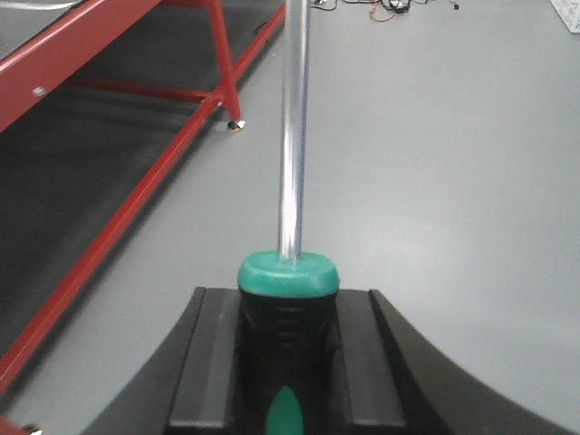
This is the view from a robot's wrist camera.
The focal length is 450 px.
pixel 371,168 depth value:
1.72 metres
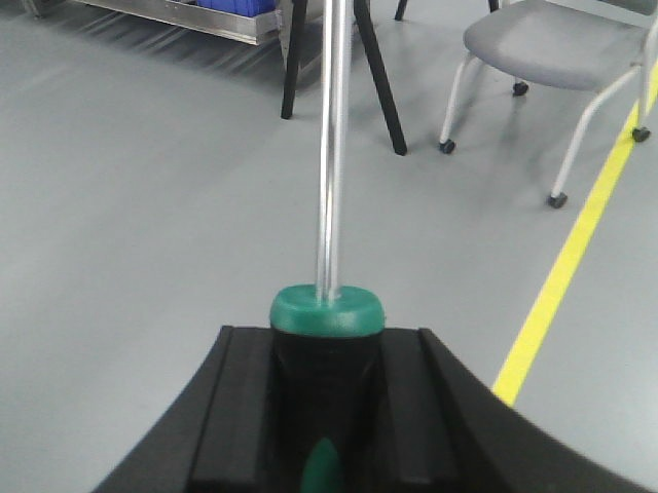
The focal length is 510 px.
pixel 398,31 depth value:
2.60 metres
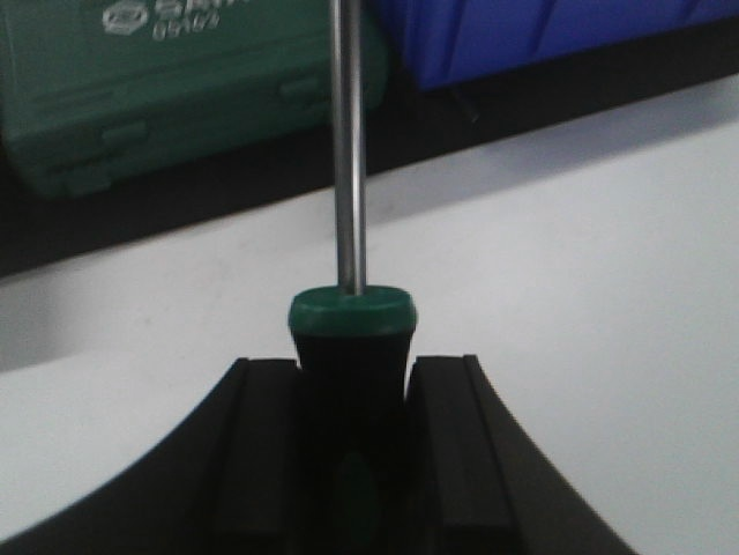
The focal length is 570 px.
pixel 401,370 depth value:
0.10 metres
